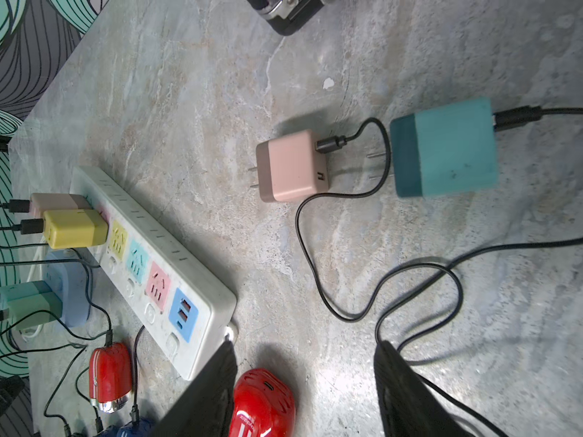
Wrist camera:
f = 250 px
**From the fingertips, how would one move along the gripper's axes to arrive at the loose shaver near 262,409, in cm? Format: JSON Count left and up and forward as positive.**
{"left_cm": 2.9, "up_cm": -10.9, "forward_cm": 3.8}

